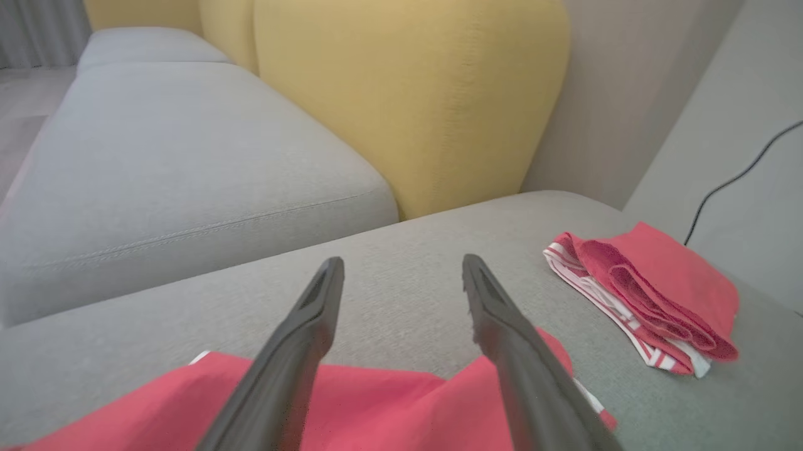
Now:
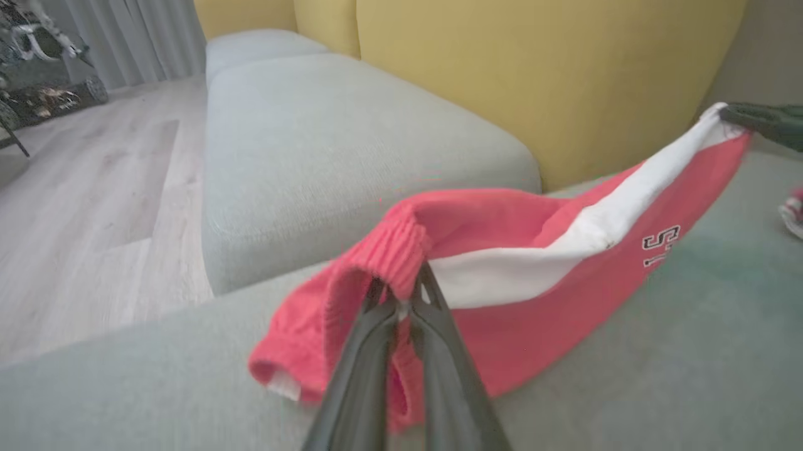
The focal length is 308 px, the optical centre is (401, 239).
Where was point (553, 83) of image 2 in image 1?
[404, 124]
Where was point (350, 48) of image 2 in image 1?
[249, 61]
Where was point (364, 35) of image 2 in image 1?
[261, 50]
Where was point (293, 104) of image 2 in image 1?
[145, 116]
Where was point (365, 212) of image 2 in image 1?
[185, 241]
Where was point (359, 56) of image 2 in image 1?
[256, 71]
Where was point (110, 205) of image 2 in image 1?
out of view
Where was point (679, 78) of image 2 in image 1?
[508, 129]
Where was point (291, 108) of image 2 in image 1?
[141, 120]
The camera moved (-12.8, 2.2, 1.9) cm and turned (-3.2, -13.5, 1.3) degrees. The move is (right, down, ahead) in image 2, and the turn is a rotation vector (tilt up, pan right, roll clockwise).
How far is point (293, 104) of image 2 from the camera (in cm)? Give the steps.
In image 1: (145, 116)
Lens distortion: too large to triangulate
Depth by eye ≈ 65.1 cm
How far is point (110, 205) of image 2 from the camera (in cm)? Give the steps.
In image 1: out of view, so can't triangulate
Depth by eye ≈ 106.3 cm
